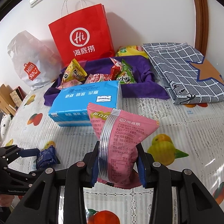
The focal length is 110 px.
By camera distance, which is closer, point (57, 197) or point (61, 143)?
point (57, 197)

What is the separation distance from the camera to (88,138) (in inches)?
8.21

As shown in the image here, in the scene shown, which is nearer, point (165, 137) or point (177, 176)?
point (177, 176)

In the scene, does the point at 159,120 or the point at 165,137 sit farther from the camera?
the point at 159,120

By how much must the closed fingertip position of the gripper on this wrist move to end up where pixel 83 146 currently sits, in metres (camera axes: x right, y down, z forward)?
(-0.066, 0.026, 0.071)

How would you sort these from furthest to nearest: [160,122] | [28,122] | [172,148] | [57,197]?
[28,122] > [160,122] > [172,148] > [57,197]

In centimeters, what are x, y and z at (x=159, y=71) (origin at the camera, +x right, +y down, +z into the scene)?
(14.2, -12.5, 28.1)

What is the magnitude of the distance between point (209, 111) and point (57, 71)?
23.32 inches

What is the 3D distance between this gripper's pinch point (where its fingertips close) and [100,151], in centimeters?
3.8

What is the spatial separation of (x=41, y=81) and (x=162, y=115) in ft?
1.745

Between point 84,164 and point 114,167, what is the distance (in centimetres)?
2.9

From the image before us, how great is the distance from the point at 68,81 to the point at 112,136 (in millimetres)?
261

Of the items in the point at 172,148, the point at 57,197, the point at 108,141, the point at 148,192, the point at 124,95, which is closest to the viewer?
the point at 57,197

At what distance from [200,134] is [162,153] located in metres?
0.095

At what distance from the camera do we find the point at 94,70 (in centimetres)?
39.9

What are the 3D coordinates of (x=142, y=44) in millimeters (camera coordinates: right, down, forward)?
(146, -335, 430)

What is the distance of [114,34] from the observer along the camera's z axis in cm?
40.5

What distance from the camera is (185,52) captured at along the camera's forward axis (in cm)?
30.6

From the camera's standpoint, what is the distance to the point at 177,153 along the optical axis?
0.150 metres

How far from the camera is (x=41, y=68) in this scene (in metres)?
0.374

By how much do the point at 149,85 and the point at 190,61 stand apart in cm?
26.2

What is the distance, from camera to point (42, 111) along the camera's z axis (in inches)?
12.17

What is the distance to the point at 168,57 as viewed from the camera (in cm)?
33.0

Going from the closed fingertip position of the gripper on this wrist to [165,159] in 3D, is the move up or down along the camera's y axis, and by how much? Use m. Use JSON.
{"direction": "down", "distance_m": 0.035}

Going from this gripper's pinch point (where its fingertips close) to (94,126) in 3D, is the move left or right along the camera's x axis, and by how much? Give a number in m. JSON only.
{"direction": "left", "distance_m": 0.027}

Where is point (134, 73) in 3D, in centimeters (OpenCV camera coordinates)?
(6.9, -12.2, 31.8)

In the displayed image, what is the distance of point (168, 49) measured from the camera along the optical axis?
343 mm
